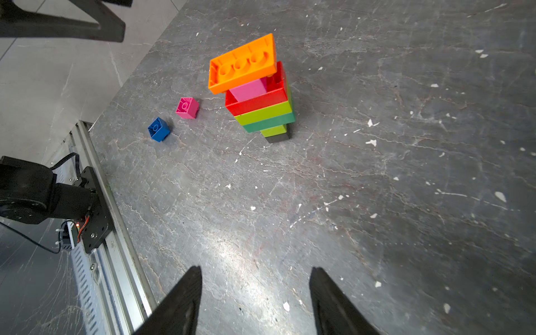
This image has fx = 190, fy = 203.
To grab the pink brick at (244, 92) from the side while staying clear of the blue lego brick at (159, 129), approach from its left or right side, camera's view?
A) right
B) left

A

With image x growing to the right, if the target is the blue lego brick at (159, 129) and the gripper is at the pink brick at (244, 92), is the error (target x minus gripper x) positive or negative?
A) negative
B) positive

A

